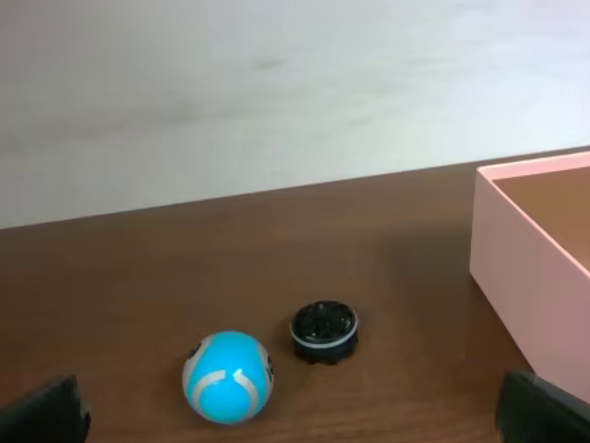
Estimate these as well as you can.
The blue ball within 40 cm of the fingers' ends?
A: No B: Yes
B
